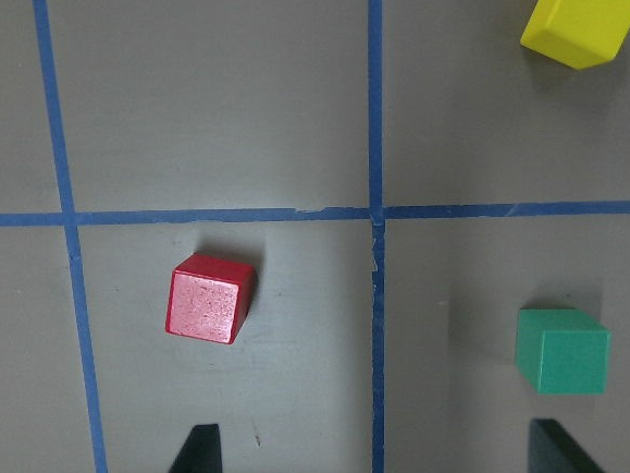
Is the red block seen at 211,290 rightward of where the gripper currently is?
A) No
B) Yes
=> A
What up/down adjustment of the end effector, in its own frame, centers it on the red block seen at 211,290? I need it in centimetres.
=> Up: 0.9 centimeters
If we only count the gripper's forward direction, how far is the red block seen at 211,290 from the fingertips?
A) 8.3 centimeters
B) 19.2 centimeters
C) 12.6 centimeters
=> B
